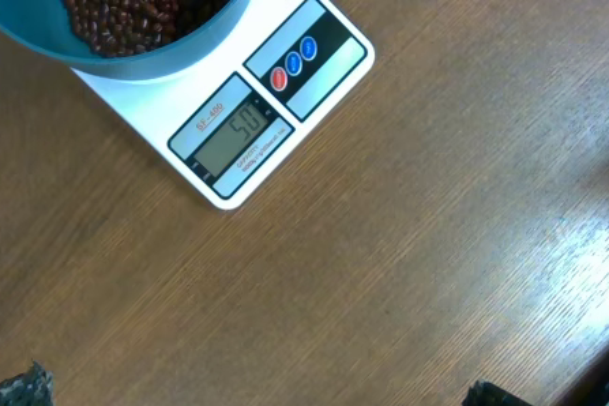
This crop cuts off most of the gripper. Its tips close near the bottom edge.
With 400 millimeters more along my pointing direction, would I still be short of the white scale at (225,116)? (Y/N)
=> N.
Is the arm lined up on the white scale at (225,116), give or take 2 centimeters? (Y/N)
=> N.
